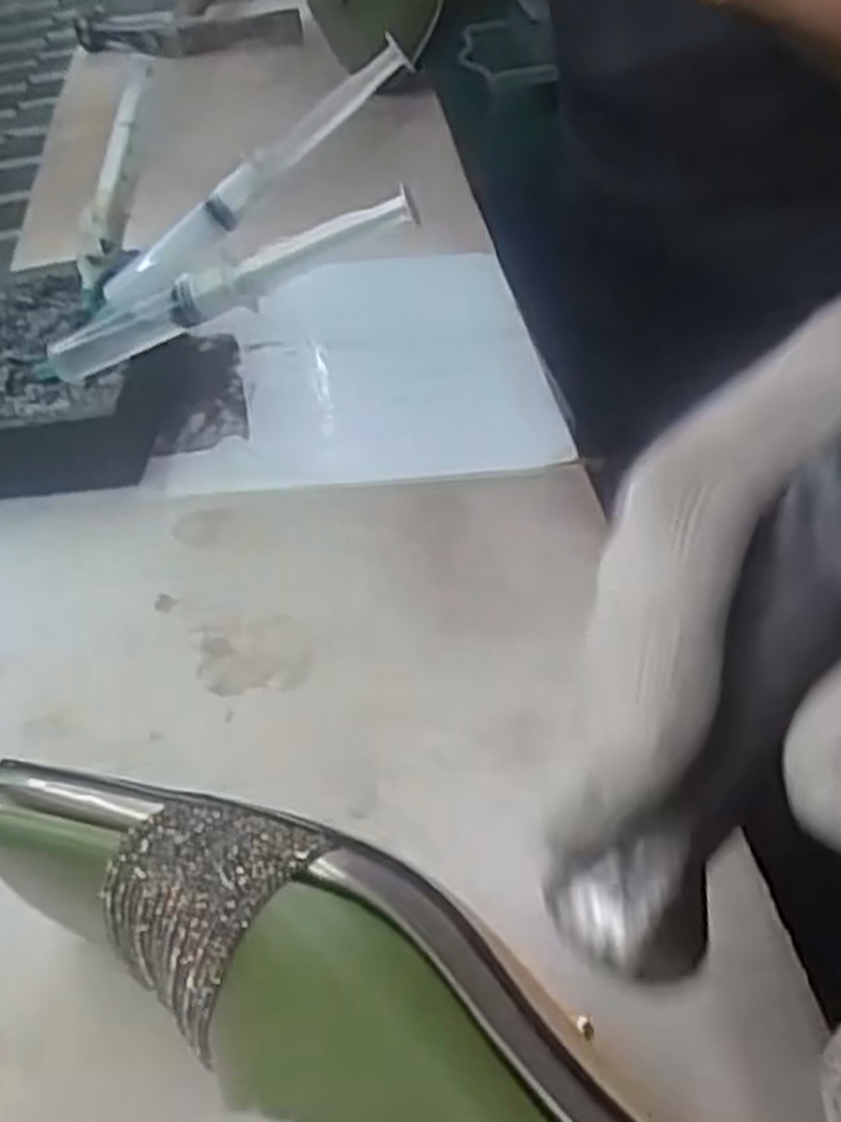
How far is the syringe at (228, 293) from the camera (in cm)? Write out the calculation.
Opposite edges: (47, 369), (411, 198)
Real size ≈ 14.7 cm
Apparent size = √((411 - 47)² + (369 - 198)²) = 402 px
Focal length ≈ 1050 px
Depth = focal length · real size / apparent size = 1050 · 14.7 / 402 = 38.4 cm
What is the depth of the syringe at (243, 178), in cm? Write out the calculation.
Opposite edges: (106, 313), (402, 50)
Real size ≈ 15.0 cm
Apparent size = √((402 - 106)² + (313 - 50)²) = 396 px
Depth = focal length · real size / apparent size = 1050 · 15.0 / 396 = 39.8 cm
